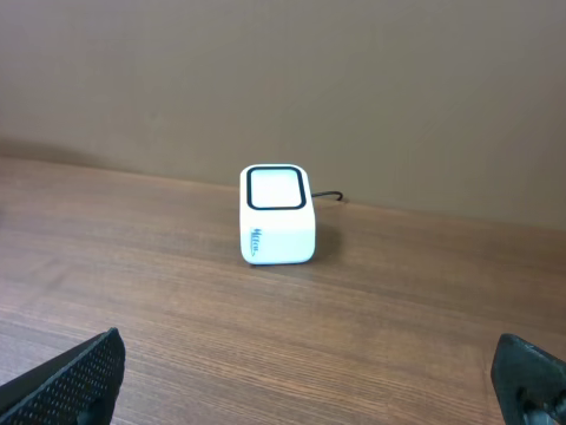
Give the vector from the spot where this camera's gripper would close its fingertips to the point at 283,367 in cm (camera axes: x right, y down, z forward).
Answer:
(-0.5, 9.6, 22.8)

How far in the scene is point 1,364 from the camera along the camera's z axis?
33.2 cm

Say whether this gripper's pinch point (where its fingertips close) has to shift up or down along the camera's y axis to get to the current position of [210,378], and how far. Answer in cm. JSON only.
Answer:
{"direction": "down", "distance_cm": 10.0}

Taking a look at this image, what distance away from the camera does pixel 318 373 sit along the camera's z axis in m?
0.317

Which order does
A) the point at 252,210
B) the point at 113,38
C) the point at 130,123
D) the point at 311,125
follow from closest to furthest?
the point at 252,210 < the point at 311,125 < the point at 113,38 < the point at 130,123

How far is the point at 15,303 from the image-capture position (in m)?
0.401

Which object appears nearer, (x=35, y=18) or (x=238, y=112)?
(x=238, y=112)

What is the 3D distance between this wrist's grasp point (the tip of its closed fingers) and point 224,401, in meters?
0.234

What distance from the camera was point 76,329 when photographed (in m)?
0.367

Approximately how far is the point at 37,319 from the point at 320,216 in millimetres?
368

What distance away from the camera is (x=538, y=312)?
0.380m

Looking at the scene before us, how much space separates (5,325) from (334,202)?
44.5cm

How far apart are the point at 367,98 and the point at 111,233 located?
40.7 cm

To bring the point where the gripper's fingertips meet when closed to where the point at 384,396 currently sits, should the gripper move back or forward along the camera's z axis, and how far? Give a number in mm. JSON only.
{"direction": "forward", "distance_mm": 201}

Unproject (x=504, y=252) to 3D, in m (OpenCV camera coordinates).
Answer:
(0.294, 0.053, 0.487)

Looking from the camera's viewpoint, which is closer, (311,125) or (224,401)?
(224,401)

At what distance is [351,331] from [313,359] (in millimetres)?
52

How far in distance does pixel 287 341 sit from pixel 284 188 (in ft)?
0.664

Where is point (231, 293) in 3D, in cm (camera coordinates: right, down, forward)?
(-5.4, 8.7, 41.6)

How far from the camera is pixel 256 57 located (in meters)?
0.581

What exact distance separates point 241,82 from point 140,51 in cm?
18.0

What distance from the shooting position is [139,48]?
2.091 ft

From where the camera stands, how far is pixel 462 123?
1.714ft

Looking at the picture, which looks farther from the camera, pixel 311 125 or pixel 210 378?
pixel 311 125

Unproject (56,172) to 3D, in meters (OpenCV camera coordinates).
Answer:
(-0.427, -0.075, 0.748)

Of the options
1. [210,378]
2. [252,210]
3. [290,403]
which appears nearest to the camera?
[290,403]

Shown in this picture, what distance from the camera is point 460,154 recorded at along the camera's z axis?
0.541m
